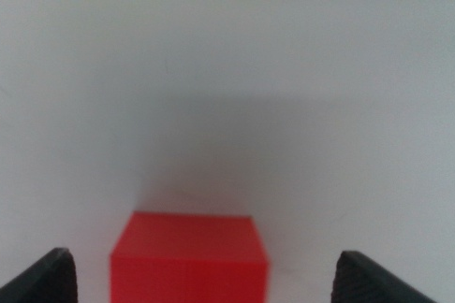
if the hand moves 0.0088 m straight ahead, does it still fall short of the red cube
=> yes
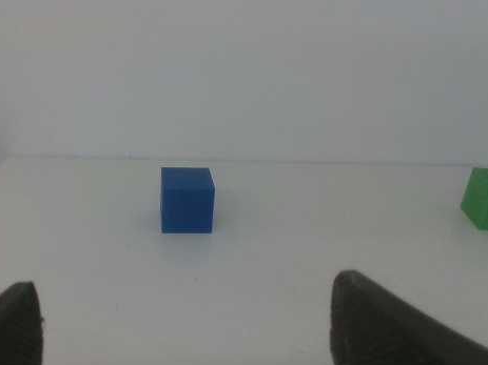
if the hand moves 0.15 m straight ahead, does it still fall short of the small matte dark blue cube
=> yes
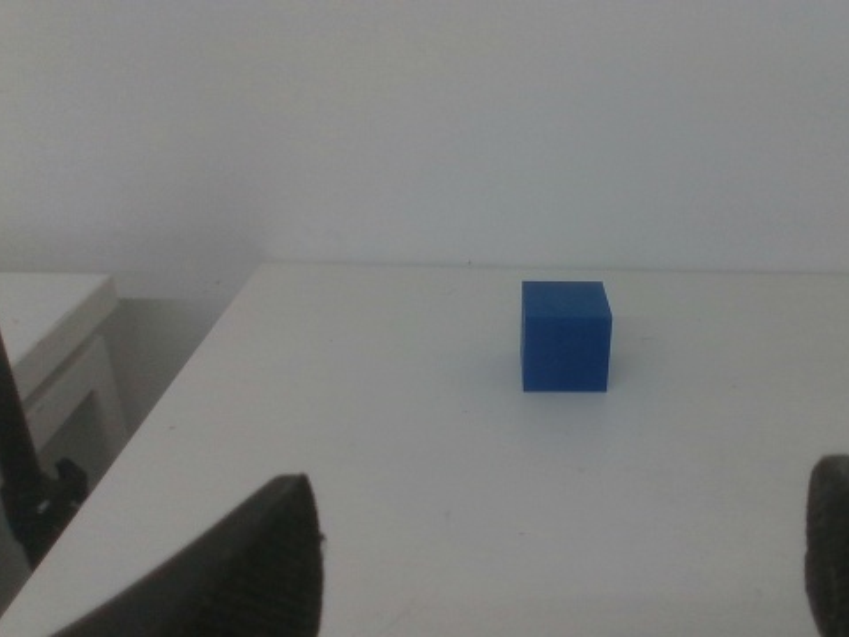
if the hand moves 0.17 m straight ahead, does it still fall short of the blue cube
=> yes
